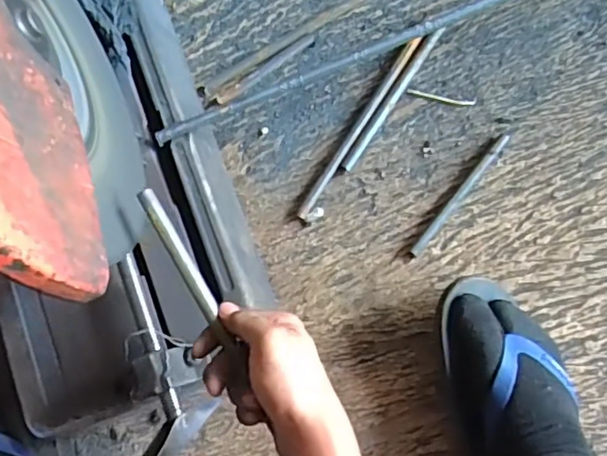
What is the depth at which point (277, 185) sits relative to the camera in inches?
24.81

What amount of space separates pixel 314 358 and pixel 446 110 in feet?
1.108

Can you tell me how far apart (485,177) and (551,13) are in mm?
185

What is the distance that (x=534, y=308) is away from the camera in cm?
57.1

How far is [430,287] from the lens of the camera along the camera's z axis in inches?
23.19

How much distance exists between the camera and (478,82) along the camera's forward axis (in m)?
0.608

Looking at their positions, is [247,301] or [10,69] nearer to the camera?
[10,69]

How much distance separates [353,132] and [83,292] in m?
0.370

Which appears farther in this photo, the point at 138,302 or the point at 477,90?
the point at 477,90

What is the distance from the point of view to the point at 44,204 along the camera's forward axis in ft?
0.962

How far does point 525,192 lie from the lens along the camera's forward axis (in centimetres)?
58.8

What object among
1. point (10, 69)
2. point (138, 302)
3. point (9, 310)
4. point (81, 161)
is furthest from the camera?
point (9, 310)

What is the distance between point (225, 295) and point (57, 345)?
0.180m

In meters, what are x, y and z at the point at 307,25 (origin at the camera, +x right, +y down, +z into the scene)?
(0.004, -0.224, 0.649)

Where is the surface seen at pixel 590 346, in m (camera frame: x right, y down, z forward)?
(0.273, 0.113, 0.557)

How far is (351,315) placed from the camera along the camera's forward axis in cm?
59.8

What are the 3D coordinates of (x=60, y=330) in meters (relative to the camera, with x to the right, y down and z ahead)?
(-0.241, 0.101, 0.580)

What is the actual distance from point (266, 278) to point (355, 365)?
0.413 feet

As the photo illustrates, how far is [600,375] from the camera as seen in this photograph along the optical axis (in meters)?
0.551

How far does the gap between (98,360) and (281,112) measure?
31.8cm

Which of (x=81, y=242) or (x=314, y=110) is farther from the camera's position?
(x=314, y=110)

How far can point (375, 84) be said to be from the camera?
24.63 inches

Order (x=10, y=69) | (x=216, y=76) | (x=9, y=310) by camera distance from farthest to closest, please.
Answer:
(x=216, y=76)
(x=9, y=310)
(x=10, y=69)
